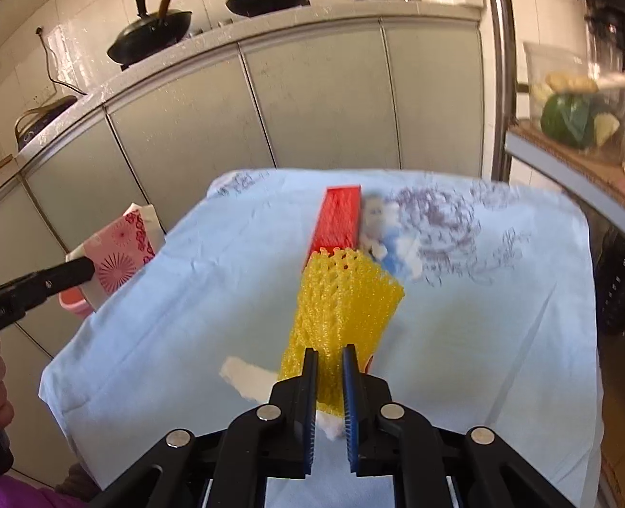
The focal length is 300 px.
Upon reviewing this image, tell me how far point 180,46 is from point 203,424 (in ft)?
2.593

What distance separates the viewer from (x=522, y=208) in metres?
0.251

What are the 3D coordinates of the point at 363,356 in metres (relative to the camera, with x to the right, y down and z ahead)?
(0.023, 0.046, 0.126)

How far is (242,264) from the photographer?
12.20 inches

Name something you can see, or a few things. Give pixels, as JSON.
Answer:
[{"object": "yellow foam net", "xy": [341, 299]}]

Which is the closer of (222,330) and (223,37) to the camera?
(222,330)

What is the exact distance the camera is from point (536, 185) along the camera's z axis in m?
0.751

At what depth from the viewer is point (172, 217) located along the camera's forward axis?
0.842m

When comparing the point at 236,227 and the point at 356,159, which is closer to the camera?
the point at 236,227

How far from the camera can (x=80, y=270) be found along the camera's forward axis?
0.166 meters

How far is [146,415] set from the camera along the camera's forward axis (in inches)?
7.51

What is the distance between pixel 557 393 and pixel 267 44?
2.805 feet

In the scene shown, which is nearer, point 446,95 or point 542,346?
point 542,346

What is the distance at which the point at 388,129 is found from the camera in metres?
0.847

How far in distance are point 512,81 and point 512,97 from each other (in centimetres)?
2.9

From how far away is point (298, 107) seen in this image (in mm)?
750

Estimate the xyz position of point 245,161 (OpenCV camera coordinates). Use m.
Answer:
(-0.193, -0.266, 0.807)

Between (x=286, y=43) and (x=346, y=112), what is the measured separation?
271 mm
